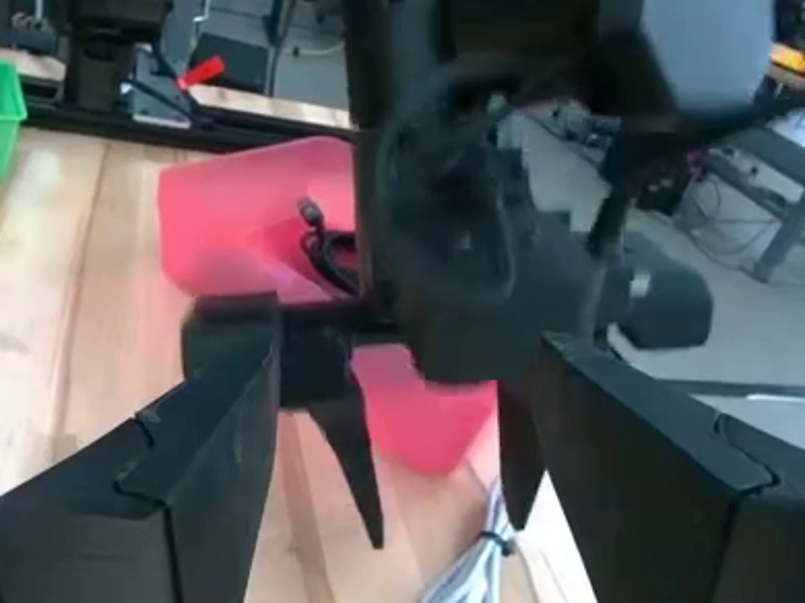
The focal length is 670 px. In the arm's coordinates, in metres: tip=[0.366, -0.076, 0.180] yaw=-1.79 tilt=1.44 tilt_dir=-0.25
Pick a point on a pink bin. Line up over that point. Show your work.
Pink bin: at (238, 257)
Where the gripper would land: below the image
Error right in the image ≈ -0.051 m
Error up in the image ≈ 0.255 m
Image right, in the arm's axes = (cos(yaw), sin(yaw)) = (cos(-1.79), sin(-1.79)) = (-0.217, -0.976)
Image up, in the arm's axes = (-sin(yaw), cos(yaw)) = (0.976, -0.217)
Move = error right * image right + error up * image up = -0.051 * (-0.217, -0.976) + 0.255 * (0.976, -0.217) = (0.260, -0.006) m
Goal = tip + move = (0.366, -0.076) + (0.260, -0.006) = (0.626, -0.082) m
Length of the move = sqrt(0.260^2 + (-0.006)^2) = 0.260 m
Lined up already (within 0.02 m)? 0.260 >= 0.02, so no
